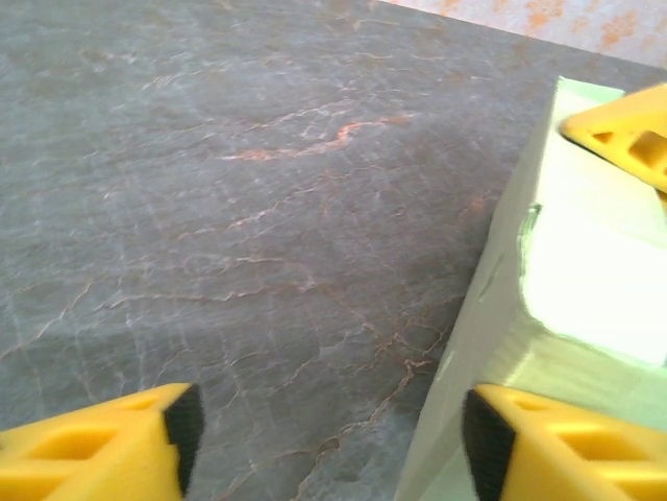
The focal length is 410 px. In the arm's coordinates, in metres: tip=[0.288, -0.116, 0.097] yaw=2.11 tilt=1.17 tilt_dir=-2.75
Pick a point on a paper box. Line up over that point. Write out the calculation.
Paper box: pixel (559, 279)
Spot straight below the gripper: (265, 479)
Error right in the image: about 0.043 m
Error up in the image: about 0.022 m
Image right, in the arm's axes = (cos(yaw), sin(yaw)) = (cos(2.11), sin(2.11)) = (-0.513, 0.858)
Image up, in the arm's axes = (-sin(yaw), cos(yaw)) = (-0.858, -0.513)
Move = error right * image right + error up * image up = 0.043 * (-0.513, 0.858) + 0.022 * (-0.858, -0.513) = (-0.041, 0.026) m
Target = tip + move = (0.288, -0.116) + (-0.041, 0.026) = (0.247, -0.090) m
Distance to move = sqrt((-0.041)^2 + 0.026^2) = 0.049 m
Lined up before moving (within 0.02 m)? 0.049 >= 0.02, so no
